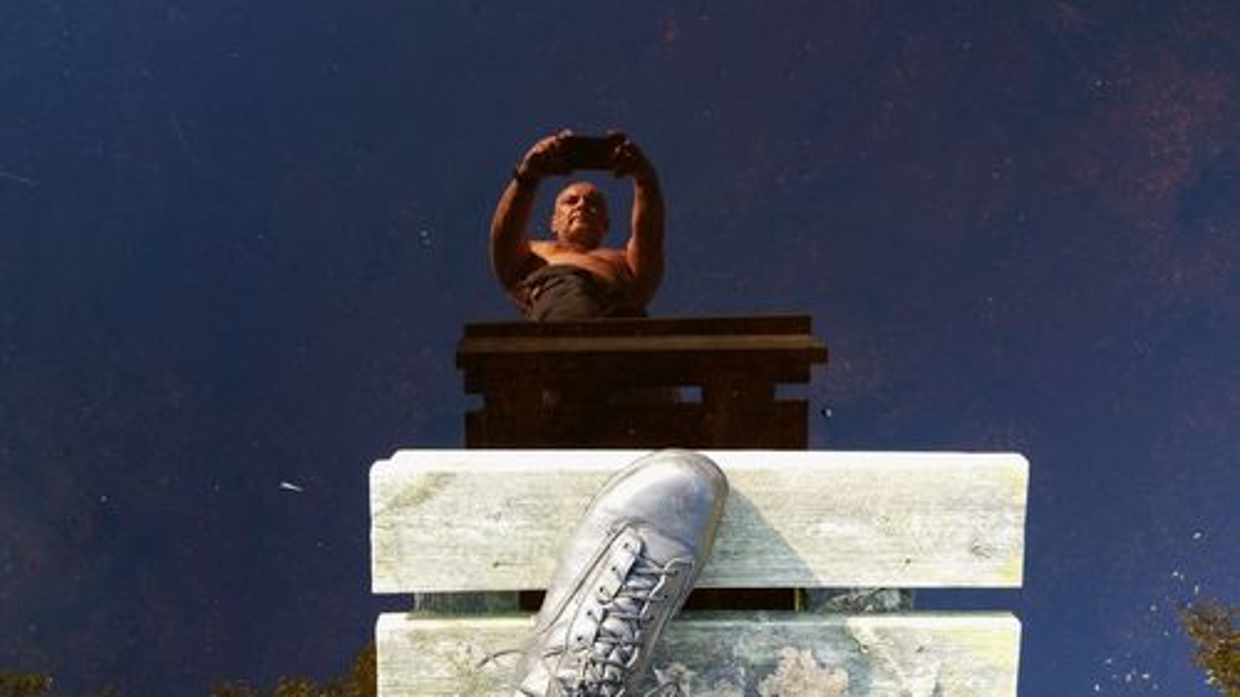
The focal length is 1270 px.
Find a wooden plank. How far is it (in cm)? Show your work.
Position in the image: (752, 539)
Opposite edges: (375, 519), (1020, 519)
Apparent span = 1020 - 375 = 645 px
Real span: about 55.0 cm
Distance = focal length * real span / apparent span = 1270 * 55.0 / 645 = 108.3 cm
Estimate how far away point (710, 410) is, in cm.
119.8
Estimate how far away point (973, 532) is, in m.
1.086
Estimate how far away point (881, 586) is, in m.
1.096
